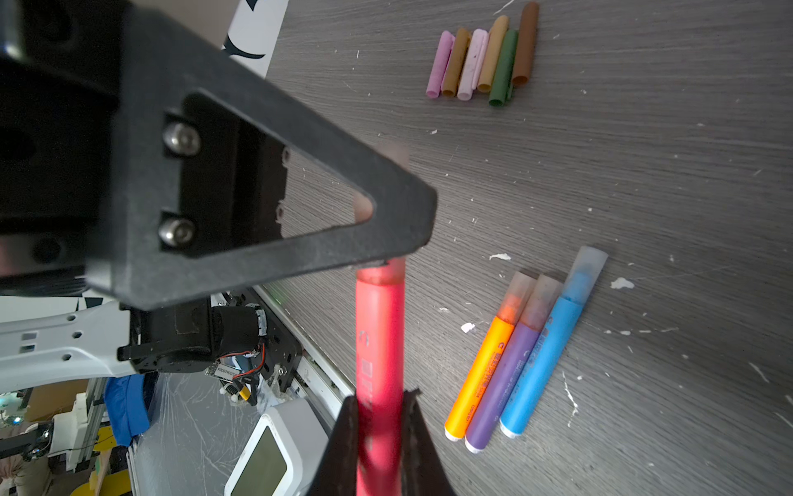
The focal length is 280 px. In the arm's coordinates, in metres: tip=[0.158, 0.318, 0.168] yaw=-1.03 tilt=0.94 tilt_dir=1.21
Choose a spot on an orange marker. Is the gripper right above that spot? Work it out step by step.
Orange marker: at (521, 284)
Spot straight below the gripper: (504, 359)
Error right in the image ≈ 0.017 m
Error up in the image ≈ 0.049 m
Image right, in the arm's axes = (cos(yaw), sin(yaw)) = (cos(-1.03), sin(-1.03)) = (0.515, -0.857)
Image up, in the arm's axes = (-sin(yaw), cos(yaw)) = (0.857, 0.515)
Move = error right × image right + error up × image up = 0.017 × (0.515, -0.857) + 0.049 × (0.857, 0.515) = (0.051, 0.011) m
Goal = tip + move = (0.158, 0.318) + (0.051, 0.011) = (0.209, 0.329) m
Length of the move = √(0.051² + 0.011²) = 0.052 m
Lined up (within 0.02 m)? 0.052 ≥ 0.02, so no
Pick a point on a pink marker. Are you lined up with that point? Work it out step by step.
Pink marker: at (447, 38)
Spot straight below the gripper: (504, 359)
Error right in the image ≈ -0.024 m
Error up in the image ≈ 0.276 m
Image right, in the arm's axes = (cos(yaw), sin(yaw)) = (cos(-1.03), sin(-1.03)) = (0.515, -0.857)
Image up, in the arm's axes = (-sin(yaw), cos(yaw)) = (0.857, 0.515)
Move = error right × image right + error up × image up = -0.024 × (0.515, -0.857) + 0.276 × (0.857, 0.515) = (0.224, 0.163) m
Goal = tip + move = (0.158, 0.318) + (0.224, 0.163) = (0.382, 0.481) m
Length of the move = √(0.224² + 0.163²) = 0.277 m
Lined up (within 0.02 m)? 0.277 ≥ 0.02, so no
